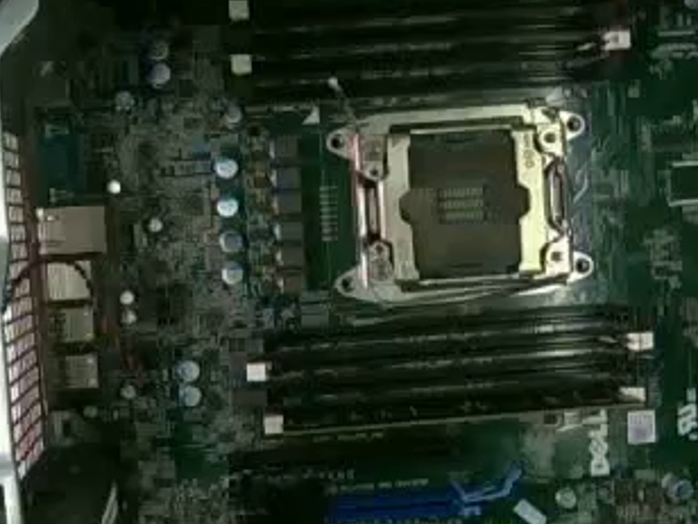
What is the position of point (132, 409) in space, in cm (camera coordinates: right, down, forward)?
(-8.5, 5.8, 34.4)

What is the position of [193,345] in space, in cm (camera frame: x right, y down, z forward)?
(-6.1, 3.3, 34.6)

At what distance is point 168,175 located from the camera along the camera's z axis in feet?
1.123

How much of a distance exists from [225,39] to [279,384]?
134 mm

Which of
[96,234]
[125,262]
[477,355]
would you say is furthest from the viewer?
[477,355]

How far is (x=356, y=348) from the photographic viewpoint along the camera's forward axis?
1.161ft

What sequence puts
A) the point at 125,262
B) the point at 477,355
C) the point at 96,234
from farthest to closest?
the point at 477,355, the point at 125,262, the point at 96,234

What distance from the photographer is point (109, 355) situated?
0.337 m

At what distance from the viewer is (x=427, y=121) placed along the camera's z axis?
0.357m

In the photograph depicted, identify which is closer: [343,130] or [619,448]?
[343,130]

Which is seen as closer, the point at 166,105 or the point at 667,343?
the point at 166,105

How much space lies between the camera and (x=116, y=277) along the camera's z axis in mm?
339

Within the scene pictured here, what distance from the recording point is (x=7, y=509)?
0.196m

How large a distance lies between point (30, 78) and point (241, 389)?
149 millimetres

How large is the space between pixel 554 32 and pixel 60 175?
0.199 m

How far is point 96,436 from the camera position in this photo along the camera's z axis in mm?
334

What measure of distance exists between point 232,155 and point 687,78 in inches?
7.24

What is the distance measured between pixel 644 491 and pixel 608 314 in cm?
7.4

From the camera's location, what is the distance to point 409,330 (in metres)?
0.358

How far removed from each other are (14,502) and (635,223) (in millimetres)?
268

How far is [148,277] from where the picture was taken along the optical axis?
342 mm

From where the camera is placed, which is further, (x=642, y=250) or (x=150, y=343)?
(x=642, y=250)

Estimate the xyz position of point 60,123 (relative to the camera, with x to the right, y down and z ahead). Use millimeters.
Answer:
(-109, -53, 327)
